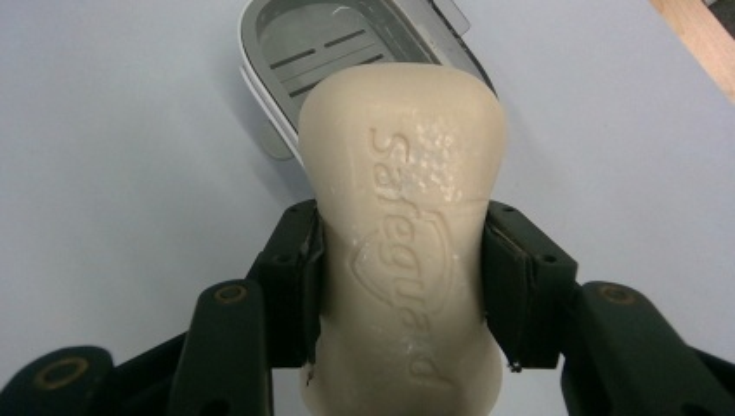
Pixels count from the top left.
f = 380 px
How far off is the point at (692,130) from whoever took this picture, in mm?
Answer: around 235 mm
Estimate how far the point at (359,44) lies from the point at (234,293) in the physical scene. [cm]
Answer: around 14.9 cm
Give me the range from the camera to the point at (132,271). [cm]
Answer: around 19.1 cm
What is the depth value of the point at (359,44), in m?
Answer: around 0.181 m
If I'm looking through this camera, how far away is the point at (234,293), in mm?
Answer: around 67 mm
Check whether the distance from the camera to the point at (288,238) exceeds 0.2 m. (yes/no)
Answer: no
